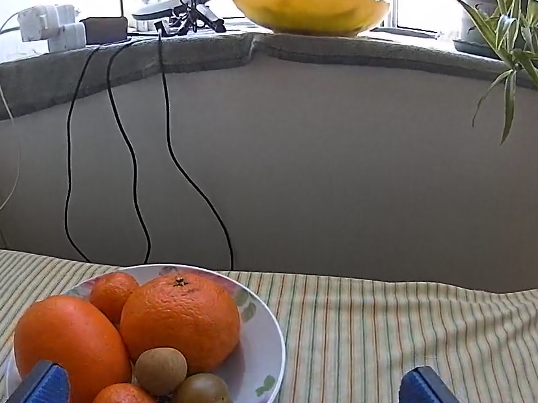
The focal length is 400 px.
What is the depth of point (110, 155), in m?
0.470
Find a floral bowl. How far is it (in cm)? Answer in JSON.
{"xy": [252, 372], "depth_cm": 23.0}
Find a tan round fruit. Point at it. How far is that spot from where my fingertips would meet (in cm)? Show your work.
Where the fingertips would meet: at (234, 363), depth ≈ 12.9 cm
Tan round fruit: at (162, 366), depth ≈ 19.2 cm
Forward = object depth − fingertip depth = 19.2 − 12.9 = 6.3 cm
Right of the fingertips ≈ -3.6 cm
Down from the fingertips ≈ 2.0 cm
Distance = √(forward² + right² + down²) = √(6.3² + (-3.6)² + 2.0²) = 7.5 cm
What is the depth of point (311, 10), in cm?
35.6
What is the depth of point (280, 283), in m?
0.332
